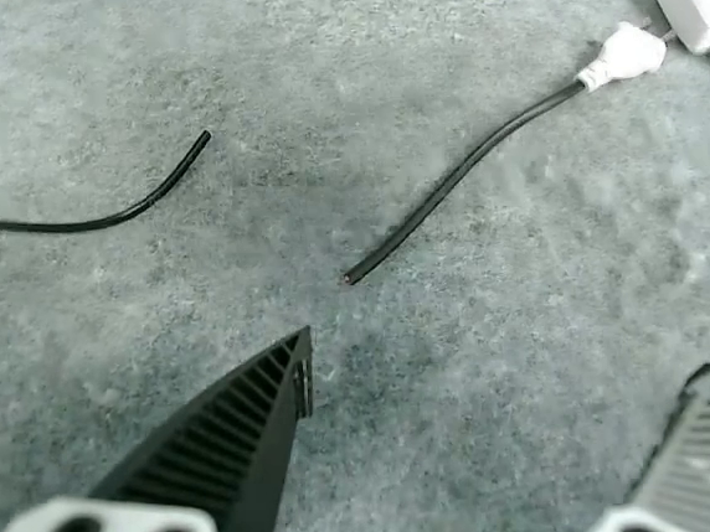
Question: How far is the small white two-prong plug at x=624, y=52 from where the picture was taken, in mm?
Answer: 238 mm

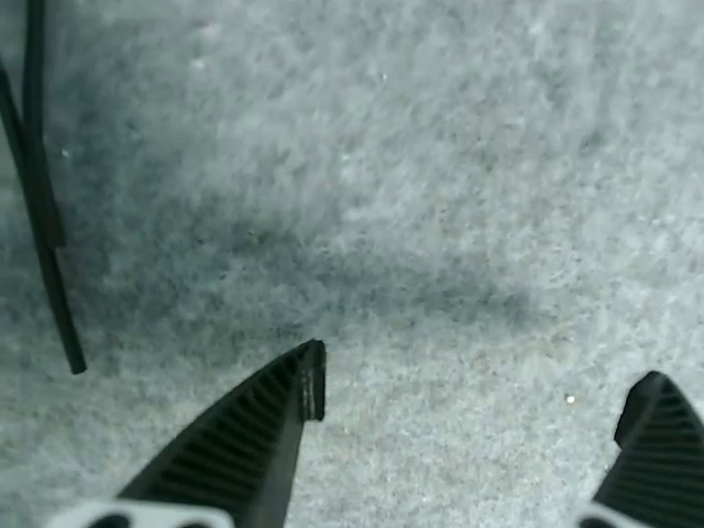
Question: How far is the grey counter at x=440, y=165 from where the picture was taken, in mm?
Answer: 131 mm

